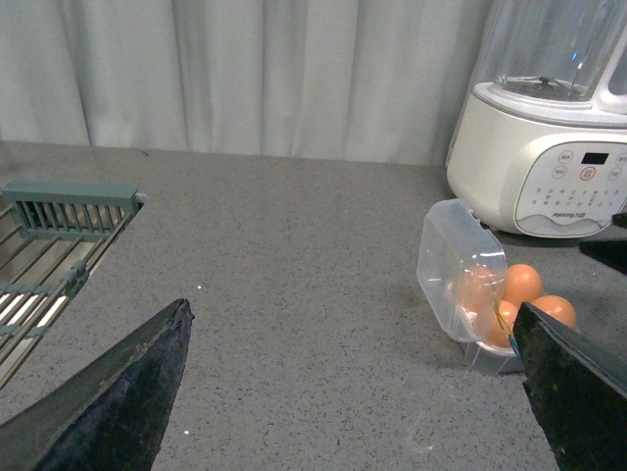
[request] Is the egg seen at (555,306) left or right of the robot hand?
A: right
B: left
[reply] A: right
[request] Where along the depth axis is the egg seen at (555,306), counting from the camera?
A: 33.4 centimetres
B: 69.7 centimetres
[reply] A: 33.4 centimetres
